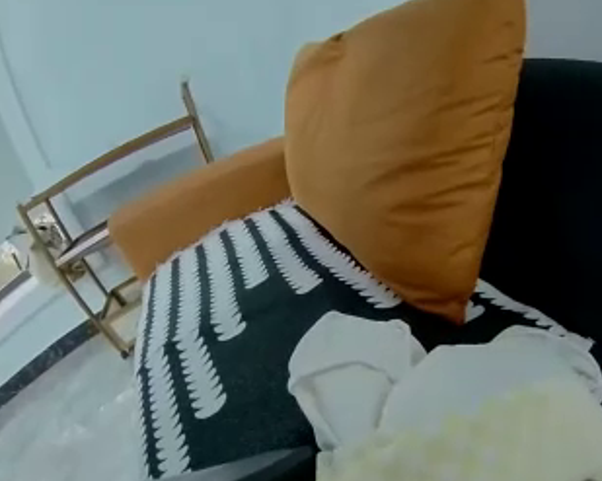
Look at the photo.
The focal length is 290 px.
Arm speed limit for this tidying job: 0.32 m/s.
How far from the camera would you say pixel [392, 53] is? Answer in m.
0.294 m

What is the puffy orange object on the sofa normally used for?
Resting or leaning against

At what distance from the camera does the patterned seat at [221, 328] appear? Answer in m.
0.435 m

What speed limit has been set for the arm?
The arm's speed limit is set to 0.32 m/s.

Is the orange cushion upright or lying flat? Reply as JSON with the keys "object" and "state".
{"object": "orange cushion", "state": "upright"}

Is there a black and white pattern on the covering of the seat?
Yes, the seat covering has a black and white pattern.

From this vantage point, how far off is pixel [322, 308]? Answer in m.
0.392 m

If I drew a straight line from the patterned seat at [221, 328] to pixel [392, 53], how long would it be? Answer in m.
0.412 m

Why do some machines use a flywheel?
A flywheel stores rotational energy and helps keep a machine's speed steady.

